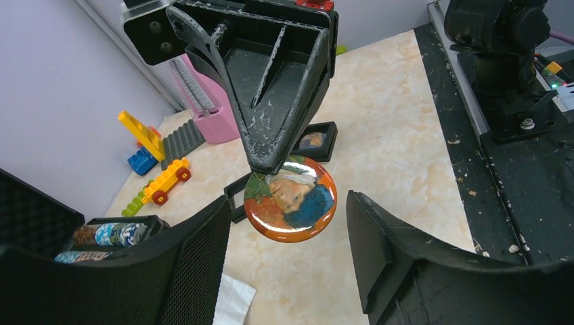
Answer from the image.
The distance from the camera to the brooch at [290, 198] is 13.3 cm.
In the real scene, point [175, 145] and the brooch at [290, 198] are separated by 64.4 cm, point to point.
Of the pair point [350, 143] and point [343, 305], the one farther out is point [350, 143].
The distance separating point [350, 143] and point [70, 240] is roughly 53.7 cm.
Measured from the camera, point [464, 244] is 29.5 cm away.
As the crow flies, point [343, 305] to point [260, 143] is 24.4 cm.
